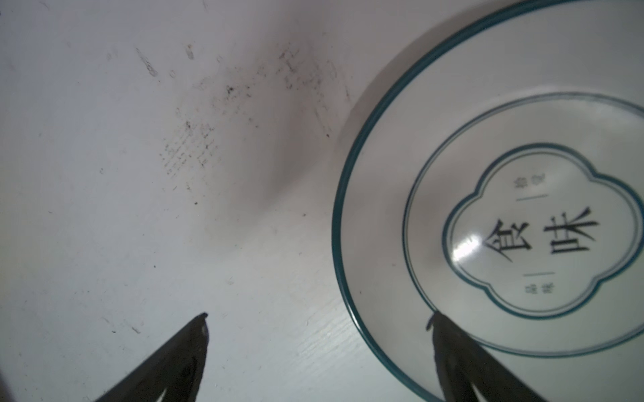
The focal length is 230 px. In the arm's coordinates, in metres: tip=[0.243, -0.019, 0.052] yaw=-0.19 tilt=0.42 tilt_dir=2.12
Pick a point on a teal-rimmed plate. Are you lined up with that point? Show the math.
Teal-rimmed plate: pixel (522, 226)
Where the gripper would land: (338, 277)
Error right in the picture ≈ 0.087 m
Error up in the picture ≈ 0.035 m
Picture right, in the arm's axes = (cos(yaw), sin(yaw)) = (cos(-0.19), sin(-0.19)) = (0.982, -0.189)
Picture up, in the arm's axes = (-sin(yaw), cos(yaw)) = (0.189, 0.982)
Move = error right × picture right + error up × picture up = 0.087 × (0.982, -0.189) + 0.035 × (0.189, 0.982) = (0.092, 0.018) m
New position = tip + move = (0.243, -0.019) + (0.092, 0.018) = (0.335, -0.001) m
Distance to move = √(0.092² + 0.018²) = 0.094 m
Lined up (within 0.02 m)? 0.094 ≥ 0.02, so no
